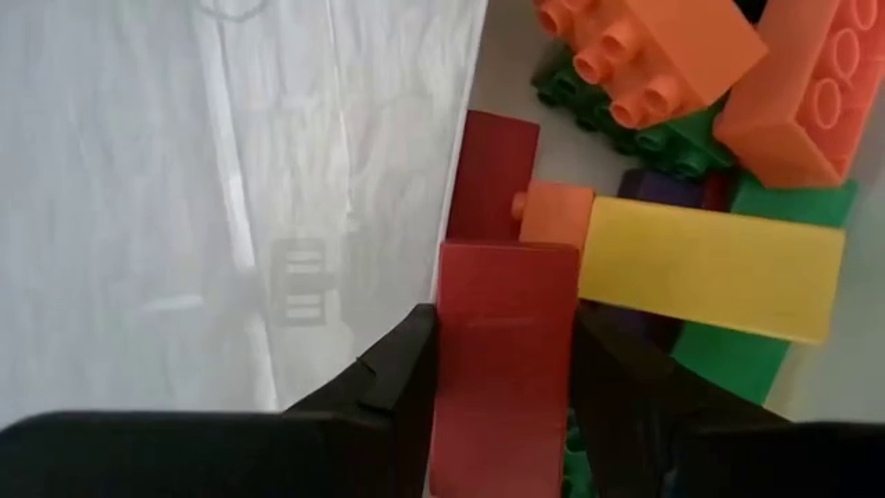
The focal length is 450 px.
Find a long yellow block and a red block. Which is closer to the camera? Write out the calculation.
Long yellow block: pixel (721, 269), depth ≈ 11.5 cm
Red block: pixel (508, 282), depth ≈ 9.3 cm
Comparison: 9.3 < 11.5
Closer to the camera: red block
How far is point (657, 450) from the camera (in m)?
0.062
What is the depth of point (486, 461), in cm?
9.5
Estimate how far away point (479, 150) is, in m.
0.148
